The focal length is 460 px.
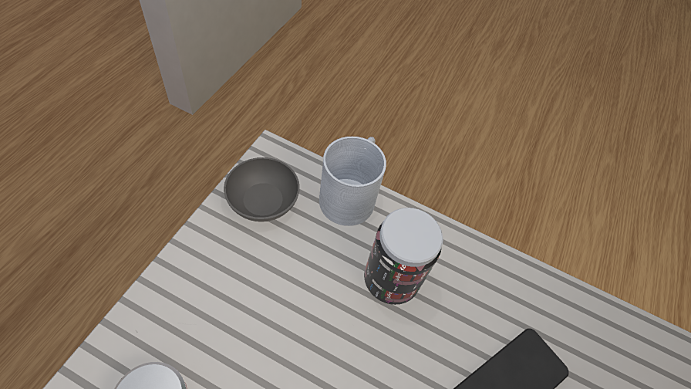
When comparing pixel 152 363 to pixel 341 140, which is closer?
pixel 152 363

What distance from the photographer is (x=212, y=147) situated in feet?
5.33

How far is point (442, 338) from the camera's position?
2.129ft

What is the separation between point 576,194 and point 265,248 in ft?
4.50

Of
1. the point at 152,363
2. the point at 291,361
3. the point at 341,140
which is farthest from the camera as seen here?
the point at 341,140

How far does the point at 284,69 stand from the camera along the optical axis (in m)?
1.88

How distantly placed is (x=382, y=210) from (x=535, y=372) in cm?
31.9

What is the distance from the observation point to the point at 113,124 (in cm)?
163.7

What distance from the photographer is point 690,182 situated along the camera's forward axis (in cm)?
177.1

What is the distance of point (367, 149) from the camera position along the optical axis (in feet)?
2.31

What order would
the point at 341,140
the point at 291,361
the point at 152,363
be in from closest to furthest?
the point at 152,363 → the point at 291,361 → the point at 341,140

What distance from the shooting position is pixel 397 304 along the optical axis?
663mm

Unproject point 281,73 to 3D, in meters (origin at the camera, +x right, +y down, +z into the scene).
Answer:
(-0.256, -0.486, 1.868)

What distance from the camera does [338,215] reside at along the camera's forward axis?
2.338ft

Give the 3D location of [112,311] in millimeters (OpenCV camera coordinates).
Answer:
(-313, 157, 622)

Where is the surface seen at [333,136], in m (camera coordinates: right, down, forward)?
(-0.044, -0.212, 1.711)

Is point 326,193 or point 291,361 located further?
point 326,193

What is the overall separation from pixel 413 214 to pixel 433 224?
0.03m

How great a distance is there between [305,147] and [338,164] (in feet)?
3.12

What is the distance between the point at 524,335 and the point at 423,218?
0.776 feet

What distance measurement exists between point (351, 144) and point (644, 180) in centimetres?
153.4

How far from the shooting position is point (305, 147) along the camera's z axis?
5.476 ft
